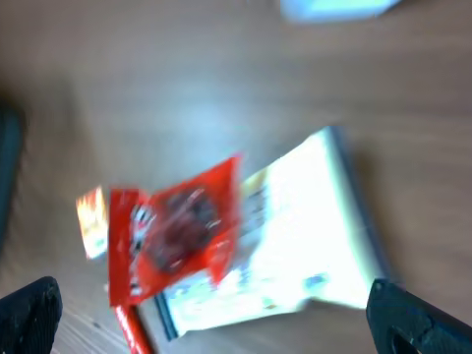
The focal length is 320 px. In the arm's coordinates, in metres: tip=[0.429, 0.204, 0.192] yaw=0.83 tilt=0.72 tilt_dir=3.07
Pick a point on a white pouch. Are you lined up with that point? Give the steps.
White pouch: at (306, 245)
Where the gripper would land if lowered straight down: (317, 248)
Offset right in the picture ≈ -0.008 m
Offset up in the picture ≈ 0.002 m
Picture right, in the arm's axes = (cos(yaw), sin(yaw)) = (cos(0.83), sin(0.83)) = (0.675, 0.738)
Picture up, in the arm's axes = (-sin(yaw), cos(yaw)) = (-0.738, 0.675)
Move = offset right × picture right + offset up × picture up = -0.008 × (0.675, 0.738) + 0.002 × (-0.738, 0.675) = (-0.007, -0.005) m
Target = tip + move = (0.429, 0.204) + (-0.007, -0.005) = (0.422, 0.199) m
Distance to move = √((-0.007)² + (-0.005)²) = 0.009 m
Lined up (within 0.02 m)? 0.009 < 0.02, so yes
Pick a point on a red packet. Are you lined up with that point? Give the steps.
Red packet: at (173, 231)
Where the gripper would land if lowered straight down: (317, 248)
Offset right in the picture ≈ -0.111 m
Offset up in the picture ≈ 0.010 m
Picture right, in the arm's axes = (cos(yaw), sin(yaw)) = (cos(0.83), sin(0.83)) = (0.675, 0.738)
Picture up, in the arm's axes = (-sin(yaw), cos(yaw)) = (-0.738, 0.675)
Move = offset right × picture right + offset up × picture up = -0.111 × (0.675, 0.738) + 0.010 × (-0.738, 0.675) = (-0.082, -0.075) m
Target = tip + move = (0.429, 0.204) + (-0.082, -0.075) = (0.347, 0.129) m
Distance to move = √((-0.082)² + (-0.075)²) = 0.111 m
Lined up (within 0.02 m)? 0.111 ≥ 0.02, so no
